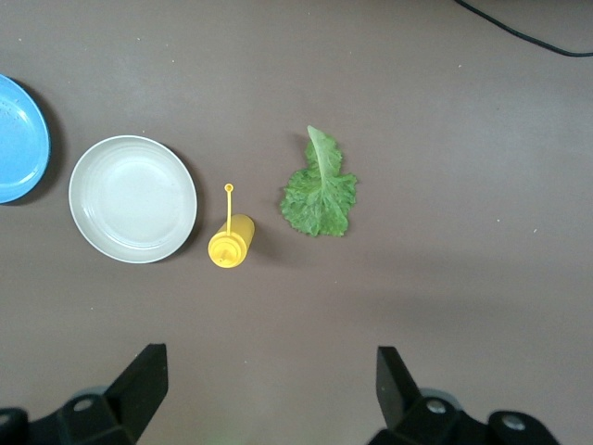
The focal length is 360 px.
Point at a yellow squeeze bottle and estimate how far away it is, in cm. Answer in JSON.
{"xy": [229, 245], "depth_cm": 43.4}
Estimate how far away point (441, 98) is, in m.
0.55
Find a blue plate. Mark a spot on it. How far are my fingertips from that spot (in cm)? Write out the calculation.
Where the fingertips would meet: pixel (275, 354), depth ≈ 16.4 cm
Blue plate: pixel (23, 129), depth ≈ 54.1 cm
Ahead = object depth - fingertip depth = 54.1 - 16.4 = 37.7 cm
Right of the fingertips ≈ -40.8 cm
Down from the fingertips ≈ -20.4 cm
Distance = √(ahead² + right² + down²) = √(37.7² + (-40.8)² + (-20.4)²) = 59.2 cm
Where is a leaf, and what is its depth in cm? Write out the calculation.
Location: (320, 195)
Edges: (306, 232), (338, 149)
Size in pixels = √((338 - 306)² + (232 - 149)²) = 89 px
True size ≈ 13.8 cm
Depth = focal length · true size / size in pixels = 360 · 13.8 / 89 = 55.8 cm
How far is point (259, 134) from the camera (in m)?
0.56
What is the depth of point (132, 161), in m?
0.56
